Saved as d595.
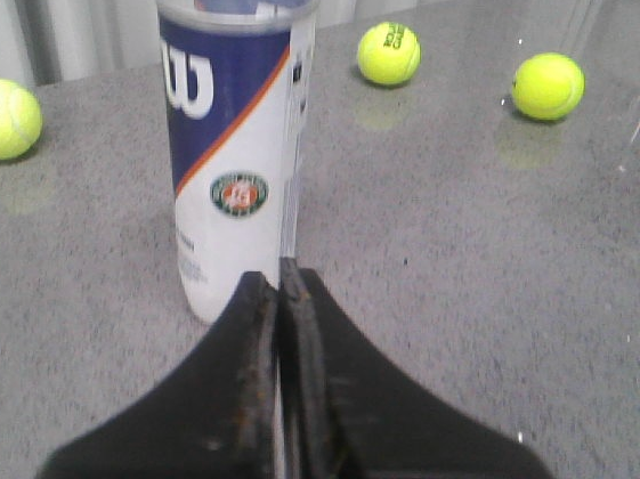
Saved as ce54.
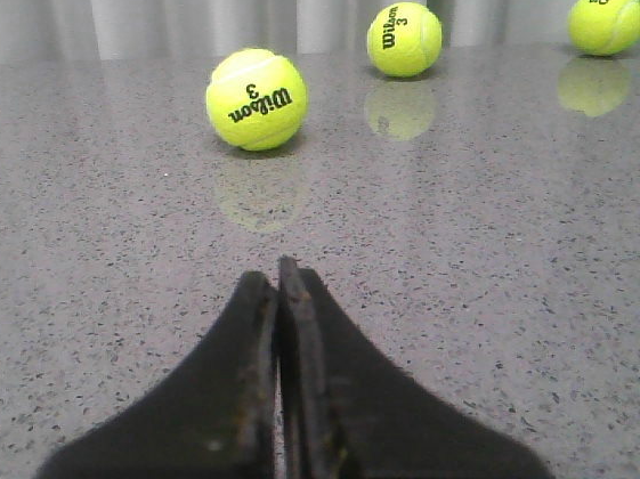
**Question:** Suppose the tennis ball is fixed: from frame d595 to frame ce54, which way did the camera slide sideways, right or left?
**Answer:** right

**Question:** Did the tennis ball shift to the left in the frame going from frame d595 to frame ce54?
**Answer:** yes

